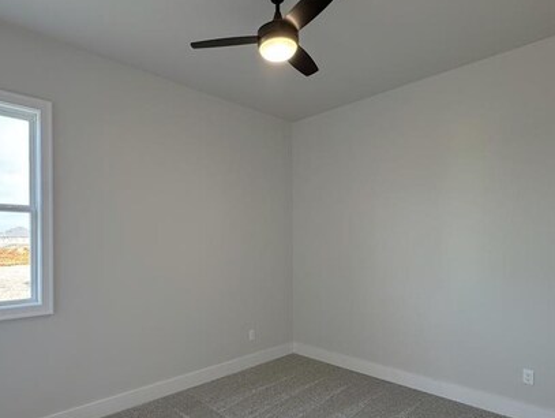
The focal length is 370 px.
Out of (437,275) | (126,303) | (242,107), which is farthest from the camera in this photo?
(242,107)

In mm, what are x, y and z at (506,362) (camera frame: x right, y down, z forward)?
(1825, 1252, 3097)

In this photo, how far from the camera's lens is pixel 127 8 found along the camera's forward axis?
8.04ft

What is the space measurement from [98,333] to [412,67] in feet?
11.4

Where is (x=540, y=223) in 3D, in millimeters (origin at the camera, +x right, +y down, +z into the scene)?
(1972, 132, 3051)

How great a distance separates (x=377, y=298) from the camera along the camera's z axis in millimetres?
3914

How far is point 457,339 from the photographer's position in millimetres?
3361

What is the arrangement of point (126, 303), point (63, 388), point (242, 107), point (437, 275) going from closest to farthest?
point (63, 388), point (126, 303), point (437, 275), point (242, 107)

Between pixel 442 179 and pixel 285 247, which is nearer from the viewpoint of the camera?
pixel 442 179

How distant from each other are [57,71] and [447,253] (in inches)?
139

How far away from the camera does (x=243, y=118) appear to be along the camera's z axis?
4220mm

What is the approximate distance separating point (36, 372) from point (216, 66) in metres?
2.79

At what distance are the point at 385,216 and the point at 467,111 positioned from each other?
3.74 feet

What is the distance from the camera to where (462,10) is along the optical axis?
2.69 meters

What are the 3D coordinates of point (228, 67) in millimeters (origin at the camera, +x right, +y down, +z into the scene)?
(-440, -1191, 3302)

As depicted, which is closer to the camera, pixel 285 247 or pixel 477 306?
pixel 477 306

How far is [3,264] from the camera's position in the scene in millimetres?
2426

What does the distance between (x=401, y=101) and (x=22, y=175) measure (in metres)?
3.39

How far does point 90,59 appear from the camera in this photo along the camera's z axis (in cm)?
295

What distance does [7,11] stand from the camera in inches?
94.3

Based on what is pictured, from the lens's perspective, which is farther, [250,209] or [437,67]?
[250,209]

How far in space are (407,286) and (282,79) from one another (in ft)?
7.49

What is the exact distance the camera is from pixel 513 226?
10.4 feet
